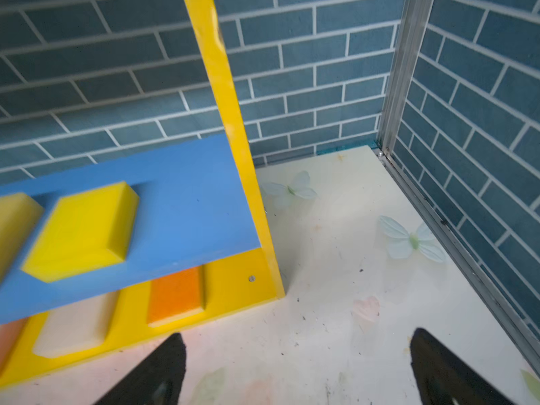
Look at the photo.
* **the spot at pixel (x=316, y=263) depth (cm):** 35.5
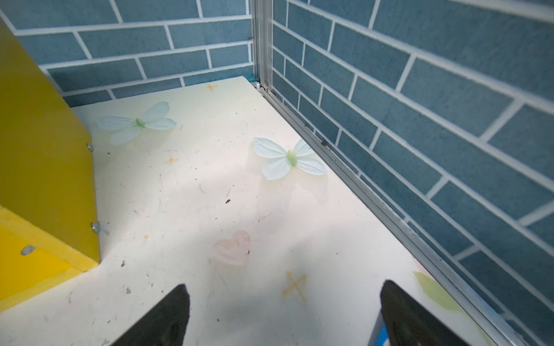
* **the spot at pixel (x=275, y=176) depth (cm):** 25.2
